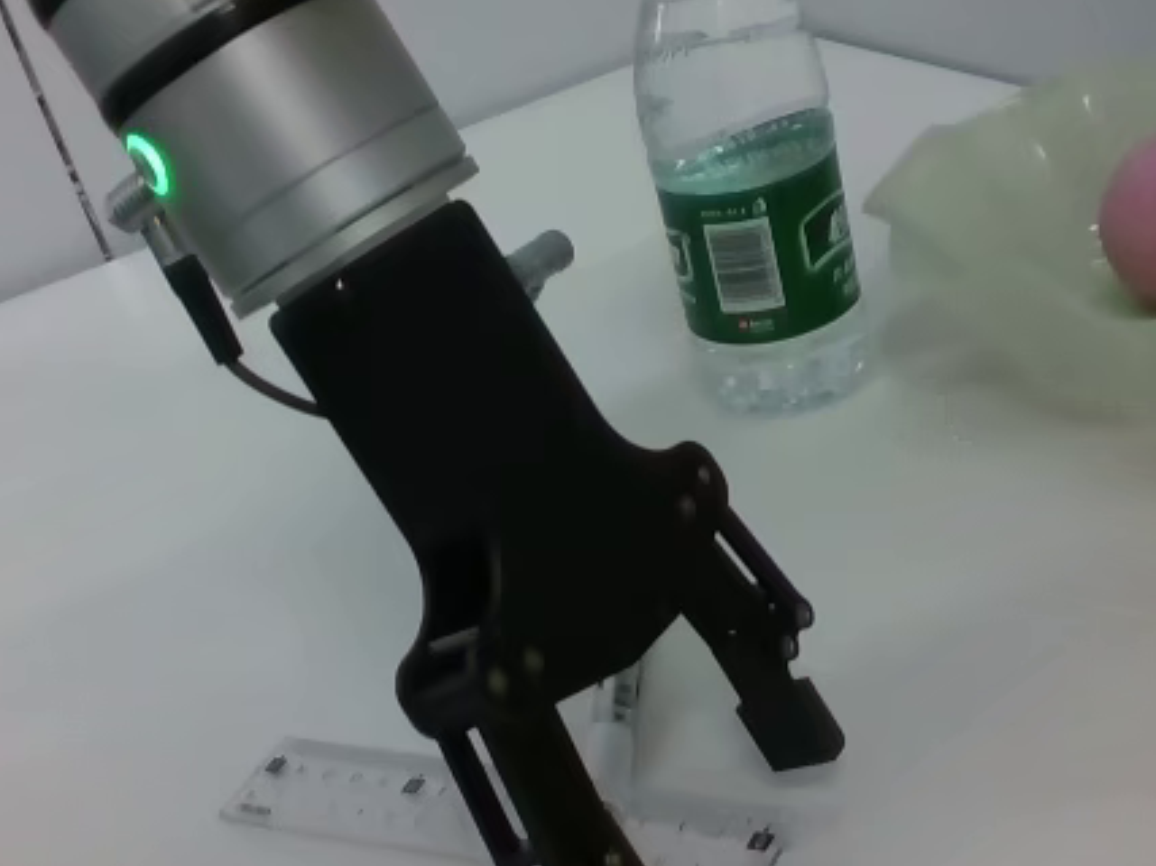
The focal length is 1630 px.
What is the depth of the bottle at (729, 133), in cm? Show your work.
Real span ~ 5.7 cm
Opposite edges: (649, 150), (829, 114)
Span in the image = sqrt((829 - 649)**2 + (150 - 114)**2) = 184 px
Depth = focal length * real span / span in the image = 1630 * 5.7 / 184 = 50.5 cm
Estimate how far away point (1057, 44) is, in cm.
73.6
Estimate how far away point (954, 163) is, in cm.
57.3
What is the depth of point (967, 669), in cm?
40.9
